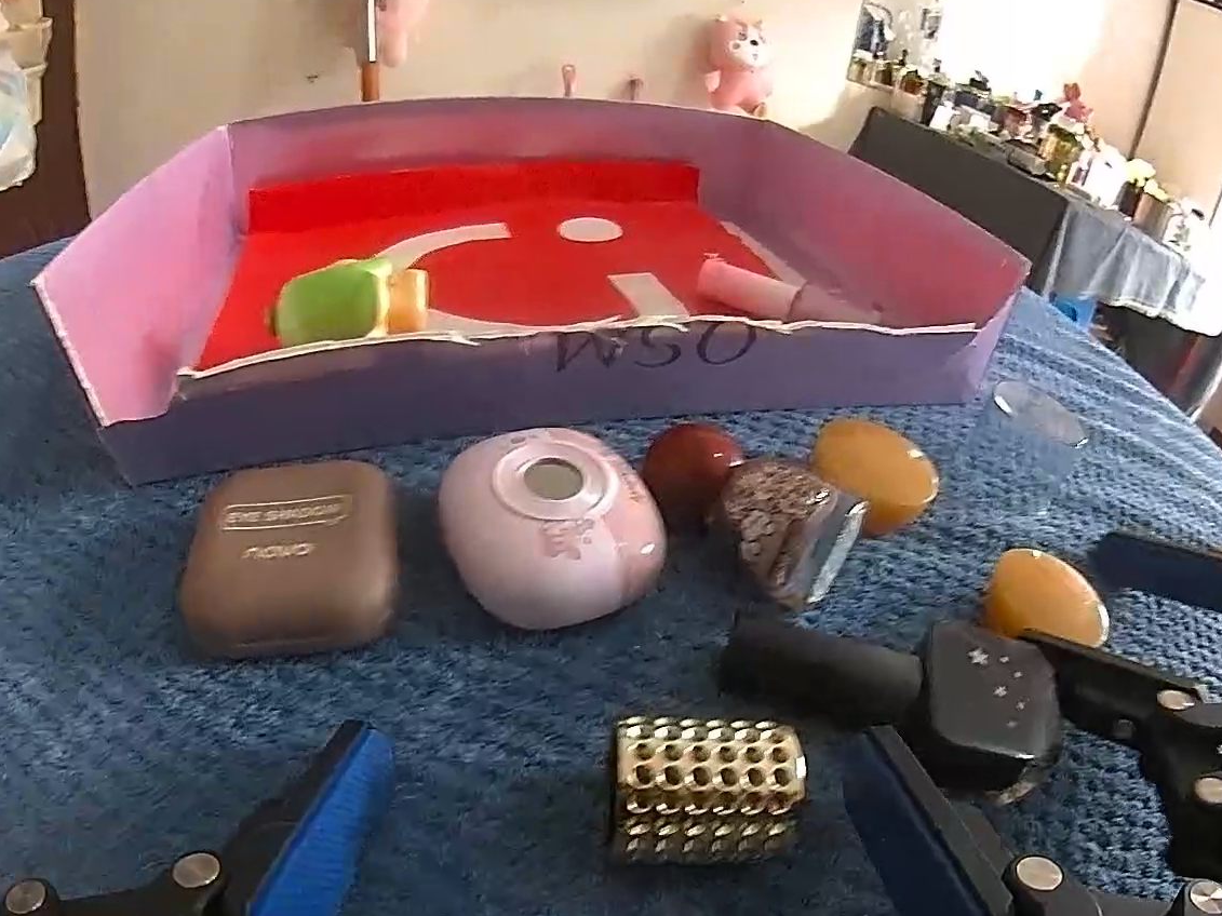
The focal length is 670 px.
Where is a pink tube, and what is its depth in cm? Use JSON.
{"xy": [762, 287], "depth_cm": 25.2}
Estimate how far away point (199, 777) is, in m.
0.10
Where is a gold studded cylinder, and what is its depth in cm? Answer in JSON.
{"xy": [708, 792], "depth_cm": 9.7}
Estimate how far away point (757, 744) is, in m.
0.10
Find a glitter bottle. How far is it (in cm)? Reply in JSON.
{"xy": [783, 525], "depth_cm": 14.3}
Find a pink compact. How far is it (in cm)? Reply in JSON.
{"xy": [551, 541], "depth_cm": 13.1}
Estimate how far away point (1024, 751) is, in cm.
11.2
